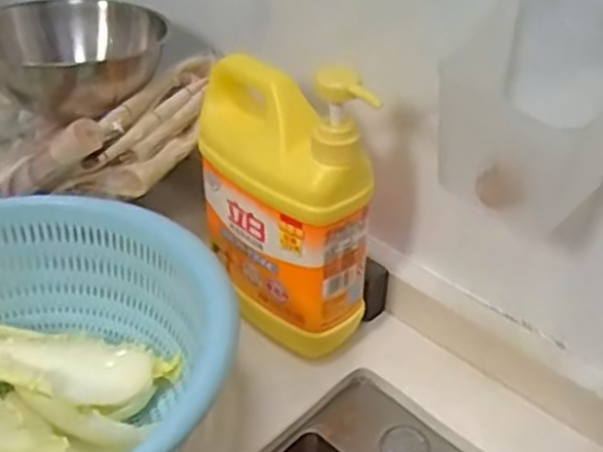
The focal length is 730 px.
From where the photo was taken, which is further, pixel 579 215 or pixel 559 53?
pixel 579 215

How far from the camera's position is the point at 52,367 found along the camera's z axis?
0.55 metres

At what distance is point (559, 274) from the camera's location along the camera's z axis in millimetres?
527

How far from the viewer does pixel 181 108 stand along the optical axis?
0.64 meters

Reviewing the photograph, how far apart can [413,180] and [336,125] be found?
135 mm

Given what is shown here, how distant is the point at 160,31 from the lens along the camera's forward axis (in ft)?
2.08

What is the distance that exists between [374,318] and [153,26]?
319mm

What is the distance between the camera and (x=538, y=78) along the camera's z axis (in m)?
0.46

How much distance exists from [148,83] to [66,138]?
0.11 metres

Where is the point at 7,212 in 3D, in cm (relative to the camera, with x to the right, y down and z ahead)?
(-22.5, -1.0, 57.0)

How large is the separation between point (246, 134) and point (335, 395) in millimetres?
223

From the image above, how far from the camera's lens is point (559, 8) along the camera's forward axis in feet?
1.39

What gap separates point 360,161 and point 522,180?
4.62 inches

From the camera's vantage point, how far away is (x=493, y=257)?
561 mm

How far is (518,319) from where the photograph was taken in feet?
1.86

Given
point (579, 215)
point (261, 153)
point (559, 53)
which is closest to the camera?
point (559, 53)

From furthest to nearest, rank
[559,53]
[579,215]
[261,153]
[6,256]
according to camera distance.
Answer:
[6,256], [261,153], [579,215], [559,53]

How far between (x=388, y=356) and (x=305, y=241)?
0.15 metres

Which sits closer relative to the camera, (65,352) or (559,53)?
(559,53)

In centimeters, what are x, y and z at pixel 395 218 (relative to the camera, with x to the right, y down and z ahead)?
(8.0, -0.6, 61.6)

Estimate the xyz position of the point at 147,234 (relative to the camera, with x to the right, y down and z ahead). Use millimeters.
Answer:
(-115, 6, 550)

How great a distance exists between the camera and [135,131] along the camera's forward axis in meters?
0.61

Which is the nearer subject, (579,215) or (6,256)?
(579,215)
